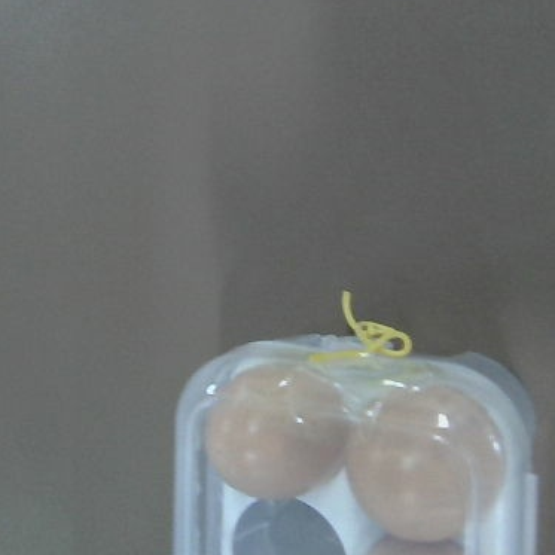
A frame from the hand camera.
Q1. Find the true width of the egg at pixel (276, 426). [mm] Tell me briefly.
A1. roughly 44 mm

Q2. What depth would a depth sensor at the camera report for the egg at pixel (276, 426) (mm)? Tell me briefly.
A2. The egg at pixel (276, 426) sits about 203 mm away.

